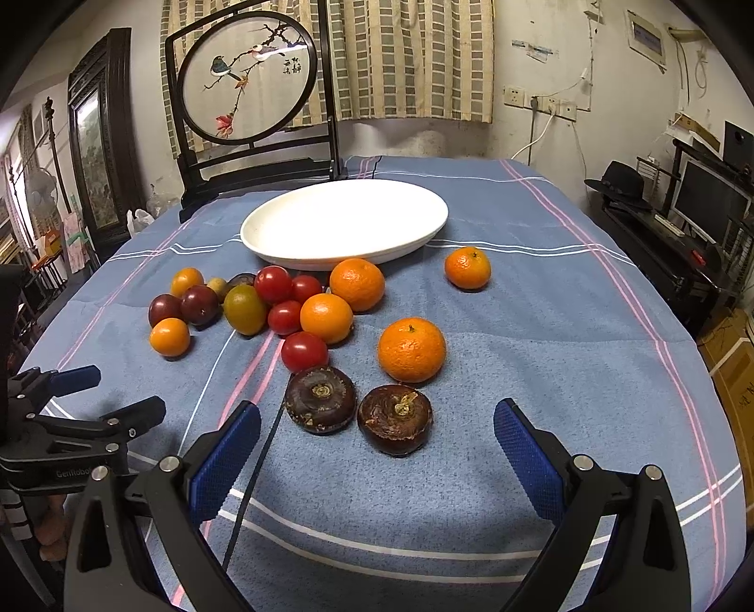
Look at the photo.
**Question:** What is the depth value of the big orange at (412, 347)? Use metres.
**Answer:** 0.173 metres

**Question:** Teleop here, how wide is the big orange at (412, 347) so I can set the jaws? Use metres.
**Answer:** 0.043 metres

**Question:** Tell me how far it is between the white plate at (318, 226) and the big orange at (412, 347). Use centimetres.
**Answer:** 26.4 centimetres

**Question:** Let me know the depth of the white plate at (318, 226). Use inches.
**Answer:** 14.6 inches

